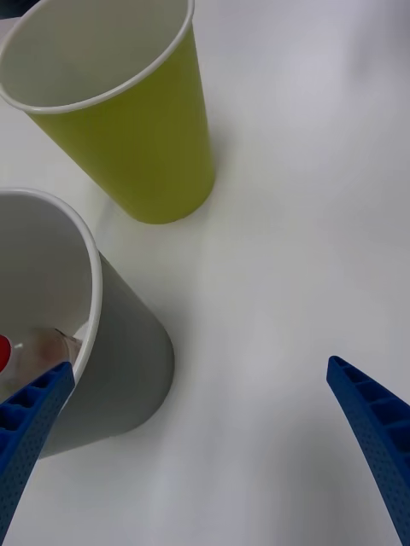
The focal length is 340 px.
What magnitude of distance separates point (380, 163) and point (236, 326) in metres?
0.292

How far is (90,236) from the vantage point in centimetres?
21.8

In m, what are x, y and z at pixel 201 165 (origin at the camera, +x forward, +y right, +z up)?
(0.430, -0.003, 0.141)

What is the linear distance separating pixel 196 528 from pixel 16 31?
549 mm

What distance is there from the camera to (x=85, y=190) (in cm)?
55.0

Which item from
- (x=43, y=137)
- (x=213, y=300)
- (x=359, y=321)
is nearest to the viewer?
(x=359, y=321)

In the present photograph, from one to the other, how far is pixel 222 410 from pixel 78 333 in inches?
8.16

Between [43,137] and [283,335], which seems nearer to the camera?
[283,335]

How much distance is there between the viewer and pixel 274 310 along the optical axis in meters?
0.402

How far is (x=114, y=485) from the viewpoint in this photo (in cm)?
36.9

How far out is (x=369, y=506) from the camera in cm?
31.2

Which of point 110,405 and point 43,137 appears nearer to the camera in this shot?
point 110,405

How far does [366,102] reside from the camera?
48.8cm

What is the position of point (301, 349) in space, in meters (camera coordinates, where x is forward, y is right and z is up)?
(0.379, 0.110, -0.084)

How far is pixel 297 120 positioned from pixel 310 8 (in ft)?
0.881

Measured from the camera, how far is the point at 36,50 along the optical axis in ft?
1.218

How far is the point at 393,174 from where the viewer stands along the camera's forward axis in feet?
1.427
